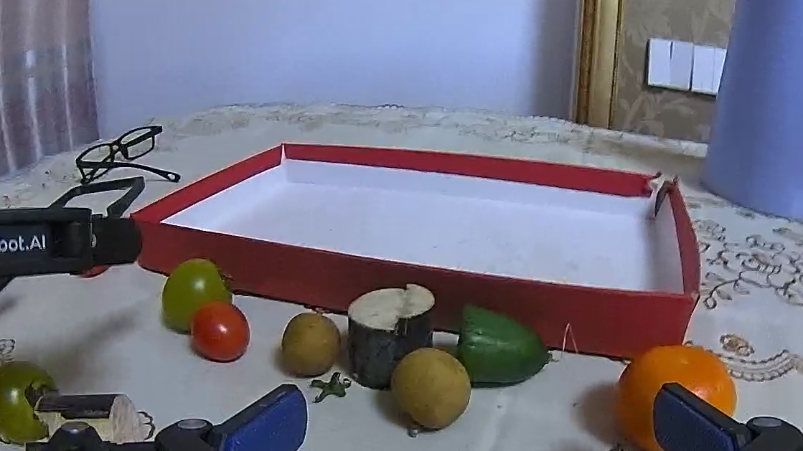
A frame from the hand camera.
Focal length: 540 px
Would a sleeve tailored to the green cut fruit at <496, 351> be too loose on the blue kettle? No
Which direction, right or left, must x grow across the image so that the blue kettle gets a smaller x than the green cut fruit at <496, 351>? Left
If columns are counted from the image's left edge, is the blue kettle's column number minus the green cut fruit at <496, 351>'s negative or positive? Positive
Which of the blue kettle or the cut stub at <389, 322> would throw a shadow covering less area if both stood equally far from a single light? The cut stub
With y measured downward from the top of the image, whose center has the lower y number, the blue kettle or the green cut fruit at <496, 351>? The blue kettle
Switching sharp focus from the green cut fruit at <496, 351> to the blue kettle, should the focus distance move nearer or farther? Farther
